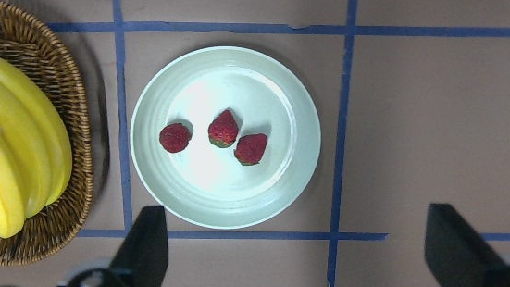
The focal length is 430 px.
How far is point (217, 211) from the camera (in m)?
0.482
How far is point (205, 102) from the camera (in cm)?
45.6
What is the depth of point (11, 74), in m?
0.413
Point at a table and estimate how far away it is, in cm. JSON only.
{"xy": [441, 123], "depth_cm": 47.0}
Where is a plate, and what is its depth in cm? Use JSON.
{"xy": [276, 86], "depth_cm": 44.6}
